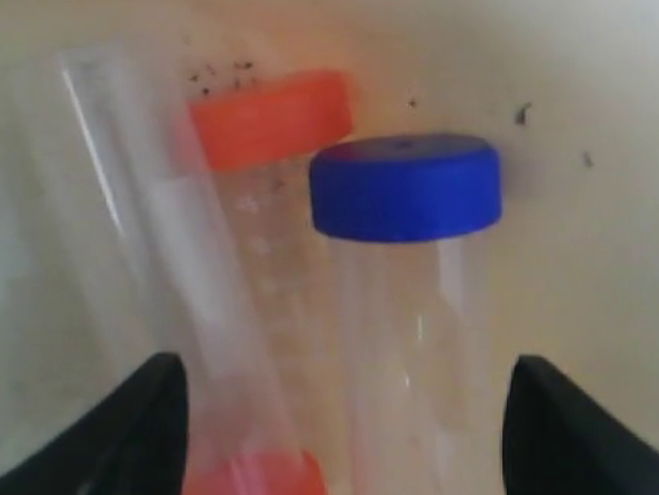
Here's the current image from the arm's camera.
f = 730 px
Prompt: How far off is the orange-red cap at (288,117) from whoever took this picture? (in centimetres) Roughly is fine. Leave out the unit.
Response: 14

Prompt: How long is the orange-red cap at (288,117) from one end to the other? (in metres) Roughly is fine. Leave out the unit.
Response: 0.03

